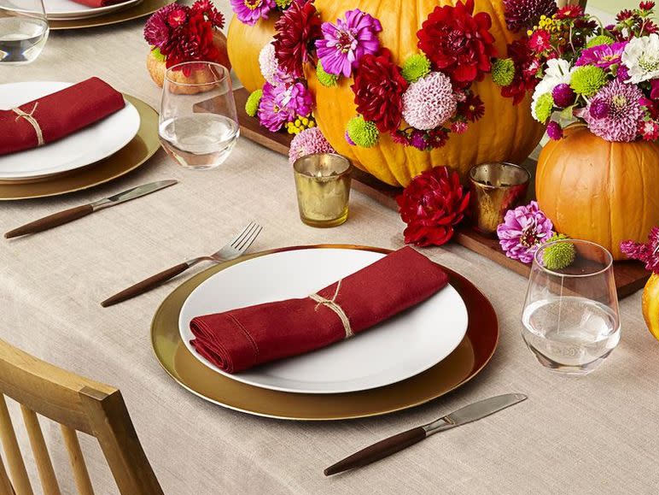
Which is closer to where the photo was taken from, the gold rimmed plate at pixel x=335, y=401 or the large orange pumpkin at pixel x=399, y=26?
gold rimmed plate
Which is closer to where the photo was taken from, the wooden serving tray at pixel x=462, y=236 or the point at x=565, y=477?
point at x=565, y=477
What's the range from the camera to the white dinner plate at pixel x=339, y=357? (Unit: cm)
186.8
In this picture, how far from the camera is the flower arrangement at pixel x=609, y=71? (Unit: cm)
196.1
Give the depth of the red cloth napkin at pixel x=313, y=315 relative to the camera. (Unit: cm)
188.9
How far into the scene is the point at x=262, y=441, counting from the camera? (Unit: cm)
176.4
